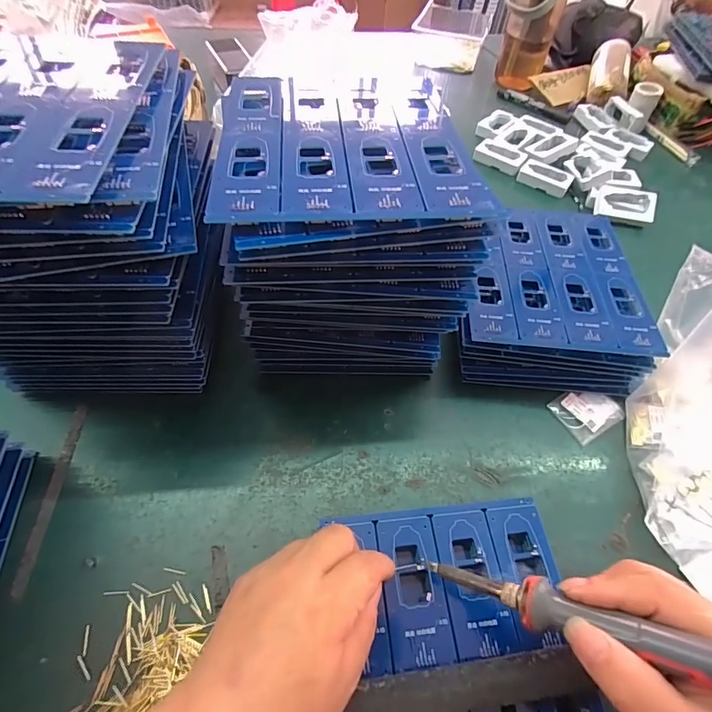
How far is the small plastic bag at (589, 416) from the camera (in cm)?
37.4
